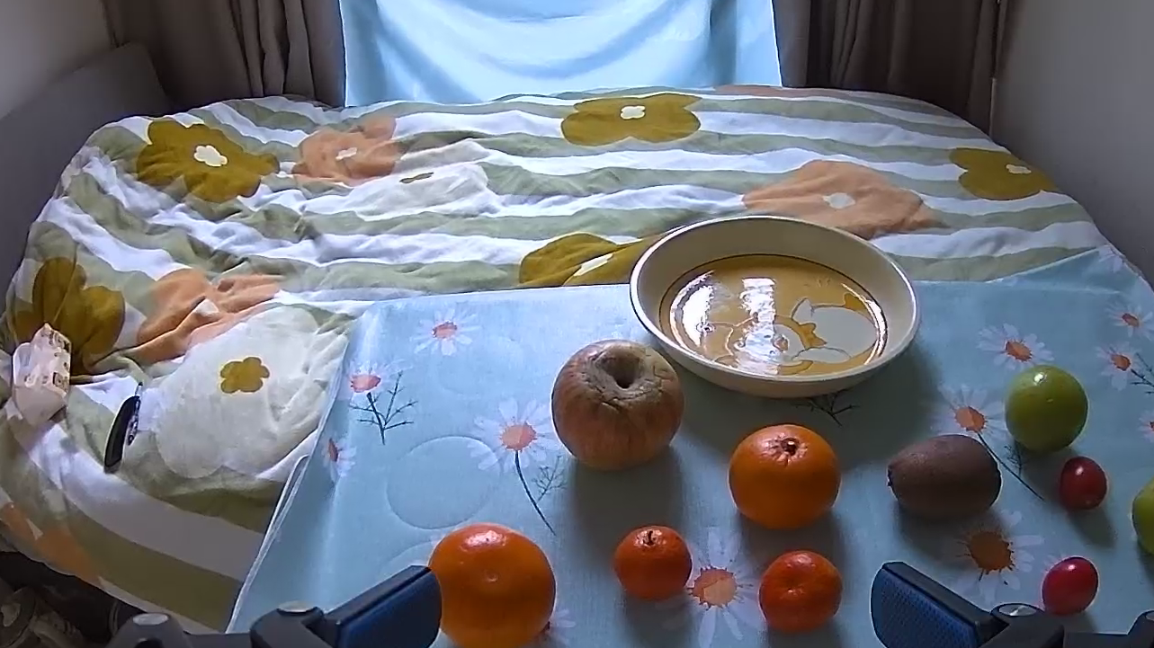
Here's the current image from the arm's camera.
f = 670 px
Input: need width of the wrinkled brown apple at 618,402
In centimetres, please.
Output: ~6.9 cm.
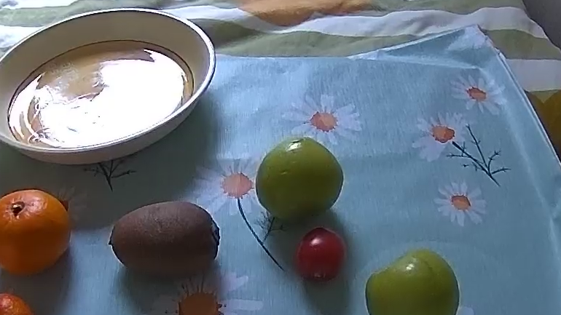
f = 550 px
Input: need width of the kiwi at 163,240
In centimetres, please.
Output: ~4.5 cm.
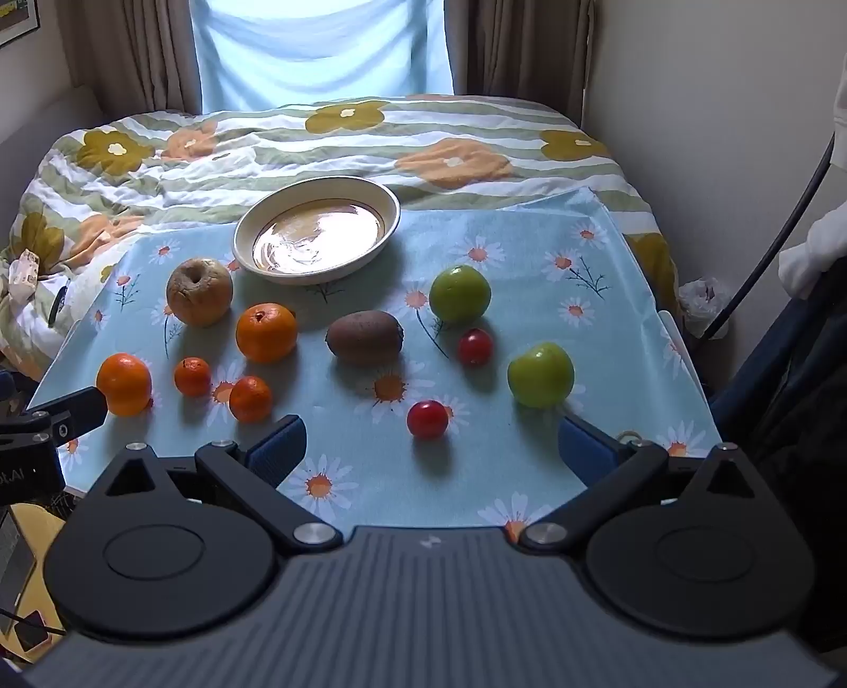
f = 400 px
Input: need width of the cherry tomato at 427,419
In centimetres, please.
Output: ~3.2 cm.
